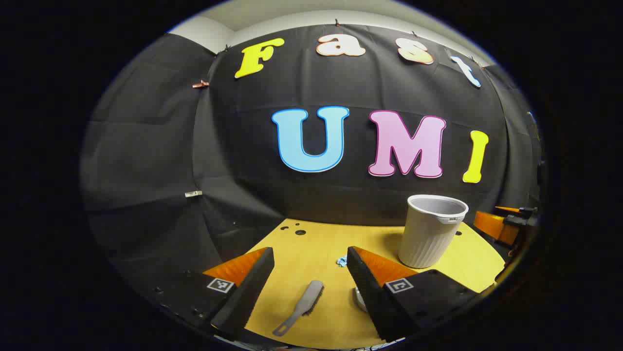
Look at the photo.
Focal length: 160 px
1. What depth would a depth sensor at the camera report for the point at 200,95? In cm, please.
60.7
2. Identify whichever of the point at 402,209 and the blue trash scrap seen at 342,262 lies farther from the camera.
point at 402,209
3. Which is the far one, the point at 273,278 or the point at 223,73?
point at 223,73
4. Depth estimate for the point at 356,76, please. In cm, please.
50.5
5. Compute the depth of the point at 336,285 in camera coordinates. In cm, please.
35.9
